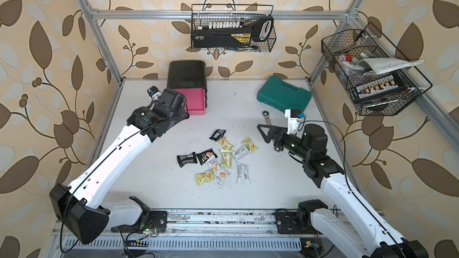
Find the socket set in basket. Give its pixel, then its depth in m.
(390, 84), 0.663 m
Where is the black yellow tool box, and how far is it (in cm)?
(246, 36), 83.3 cm
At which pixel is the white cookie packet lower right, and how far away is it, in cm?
(243, 177), 84.6 cm
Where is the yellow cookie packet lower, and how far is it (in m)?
(201, 178), 0.837 m
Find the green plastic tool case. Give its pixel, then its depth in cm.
(279, 94), 108.9 cm
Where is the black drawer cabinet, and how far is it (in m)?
(182, 74), 1.073 m
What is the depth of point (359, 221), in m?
0.457
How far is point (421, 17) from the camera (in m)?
0.639
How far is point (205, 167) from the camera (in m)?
0.892
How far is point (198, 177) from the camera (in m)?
0.853
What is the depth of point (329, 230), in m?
0.566
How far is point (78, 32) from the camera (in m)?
0.898
